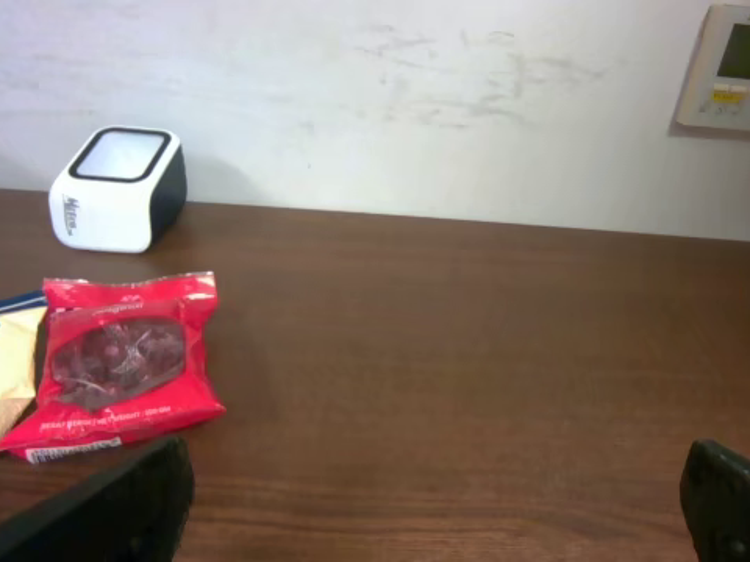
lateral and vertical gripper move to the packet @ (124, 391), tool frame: 18.1 cm left and 10.9 cm down
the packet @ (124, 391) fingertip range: 26.8 cm
